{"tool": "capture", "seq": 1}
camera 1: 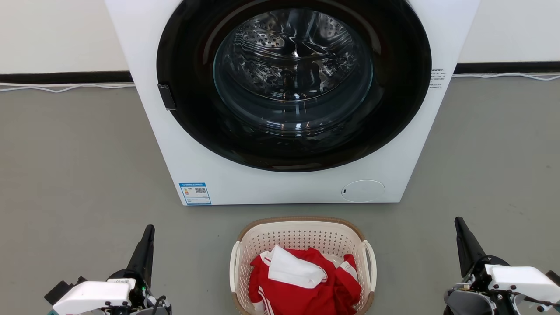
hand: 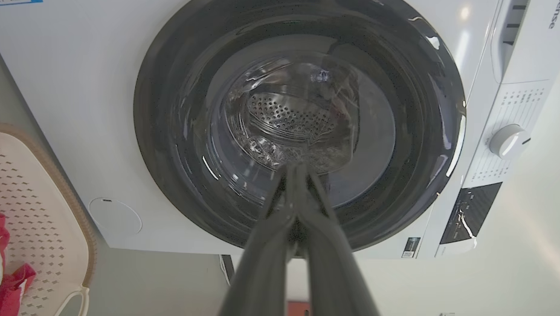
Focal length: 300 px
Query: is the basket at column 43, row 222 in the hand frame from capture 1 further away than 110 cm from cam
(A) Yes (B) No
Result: B
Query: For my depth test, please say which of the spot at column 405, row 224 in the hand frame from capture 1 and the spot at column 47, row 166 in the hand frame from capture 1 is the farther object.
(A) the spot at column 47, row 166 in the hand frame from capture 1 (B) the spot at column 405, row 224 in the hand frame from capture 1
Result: B
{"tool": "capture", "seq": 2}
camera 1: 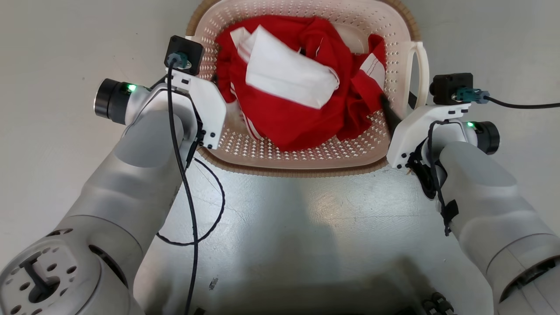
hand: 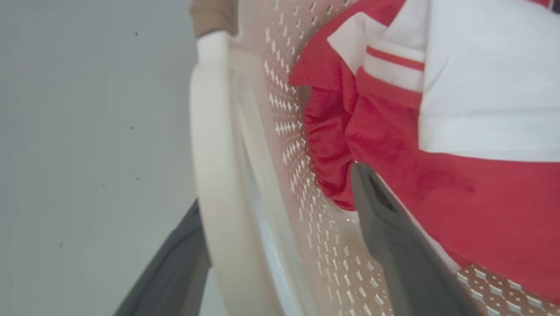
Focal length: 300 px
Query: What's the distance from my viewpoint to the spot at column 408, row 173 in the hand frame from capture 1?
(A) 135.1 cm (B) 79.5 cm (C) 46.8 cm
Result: C
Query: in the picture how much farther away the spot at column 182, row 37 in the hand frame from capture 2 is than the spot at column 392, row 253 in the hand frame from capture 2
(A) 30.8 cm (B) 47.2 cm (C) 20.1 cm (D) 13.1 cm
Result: D
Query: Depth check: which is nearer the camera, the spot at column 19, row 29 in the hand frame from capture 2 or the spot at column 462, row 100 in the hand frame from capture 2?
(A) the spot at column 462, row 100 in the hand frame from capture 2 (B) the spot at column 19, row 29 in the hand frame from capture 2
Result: A
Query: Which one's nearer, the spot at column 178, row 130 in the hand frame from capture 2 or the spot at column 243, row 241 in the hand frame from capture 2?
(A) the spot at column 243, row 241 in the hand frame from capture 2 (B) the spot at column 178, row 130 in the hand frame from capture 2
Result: A
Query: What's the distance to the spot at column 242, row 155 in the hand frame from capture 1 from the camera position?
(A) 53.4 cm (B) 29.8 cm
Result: A
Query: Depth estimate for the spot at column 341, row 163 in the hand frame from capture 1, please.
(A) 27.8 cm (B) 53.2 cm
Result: B
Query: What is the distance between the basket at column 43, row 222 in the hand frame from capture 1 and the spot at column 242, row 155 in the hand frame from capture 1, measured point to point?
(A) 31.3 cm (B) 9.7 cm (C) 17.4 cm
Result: A
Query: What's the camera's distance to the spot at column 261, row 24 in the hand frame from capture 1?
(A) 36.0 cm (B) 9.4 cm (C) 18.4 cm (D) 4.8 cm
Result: A
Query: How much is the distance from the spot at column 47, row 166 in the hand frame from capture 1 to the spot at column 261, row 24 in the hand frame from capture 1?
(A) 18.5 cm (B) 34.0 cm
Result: B
